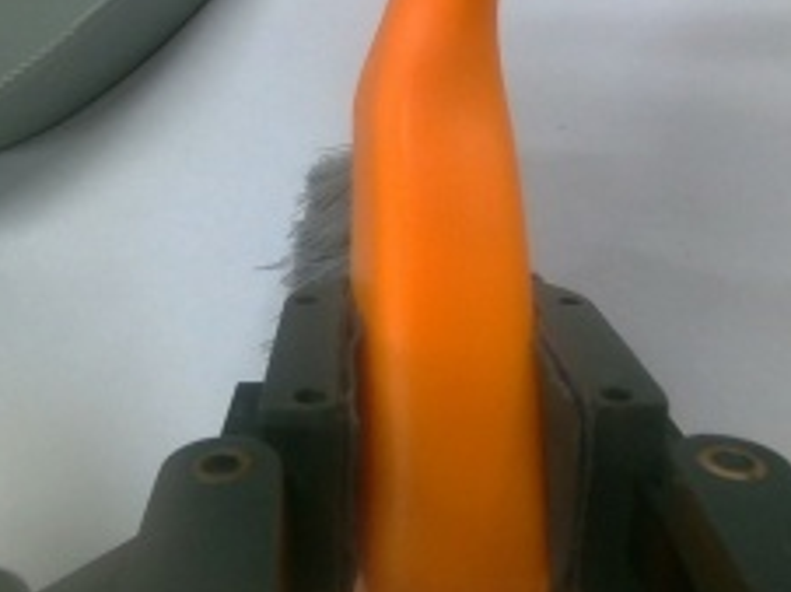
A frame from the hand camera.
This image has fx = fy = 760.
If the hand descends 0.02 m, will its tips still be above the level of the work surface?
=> yes
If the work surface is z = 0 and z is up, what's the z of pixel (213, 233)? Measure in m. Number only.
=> 0.000
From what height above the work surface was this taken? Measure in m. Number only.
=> 0.135
